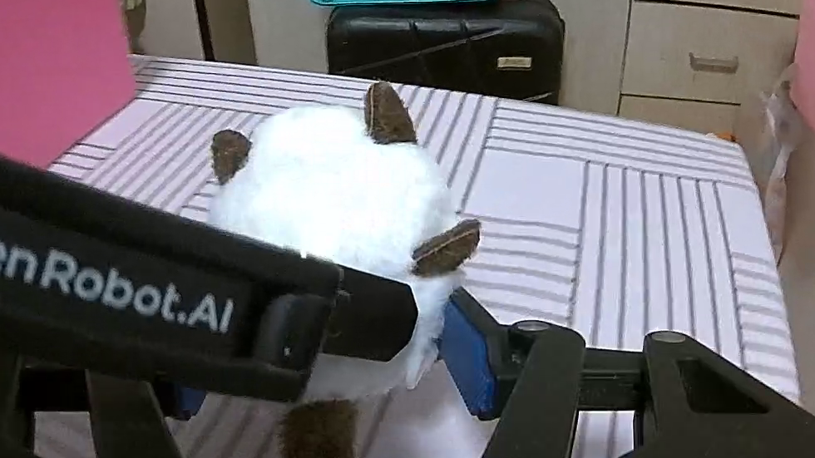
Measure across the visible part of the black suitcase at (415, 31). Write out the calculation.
Real size ≈ 33.4 cm
Edge pixels: (328, 24), (563, 45)
Apparent size = √((563 - 328)² + (45 - 24)²) = 236 px
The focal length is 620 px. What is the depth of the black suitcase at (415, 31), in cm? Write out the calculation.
Depth = focal length × real size / apparent size = 620 × 33.4 / 236 = 87.7 cm
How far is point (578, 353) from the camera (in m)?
0.098
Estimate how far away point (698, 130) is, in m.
1.011
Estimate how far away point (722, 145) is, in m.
0.299
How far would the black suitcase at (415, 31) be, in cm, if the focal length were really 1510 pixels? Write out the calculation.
Depth = focal length × real size / apparent size = 1510 × 33.4 / 236 = 213.7 cm
